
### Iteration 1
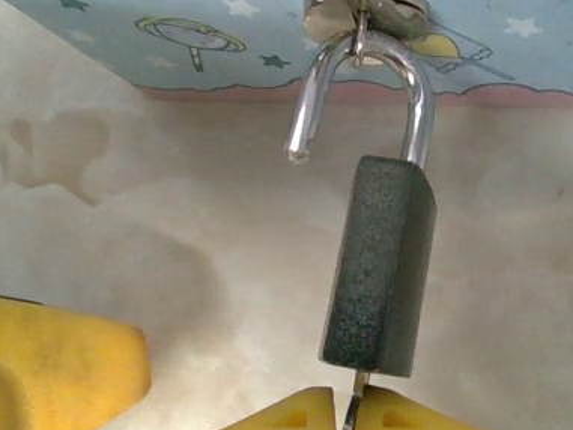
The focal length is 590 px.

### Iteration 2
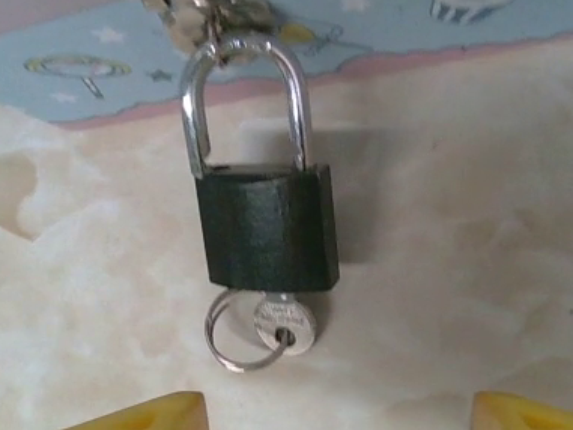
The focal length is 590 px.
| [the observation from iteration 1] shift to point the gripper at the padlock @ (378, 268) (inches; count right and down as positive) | [0, -1] |
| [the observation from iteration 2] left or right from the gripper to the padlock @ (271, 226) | left |
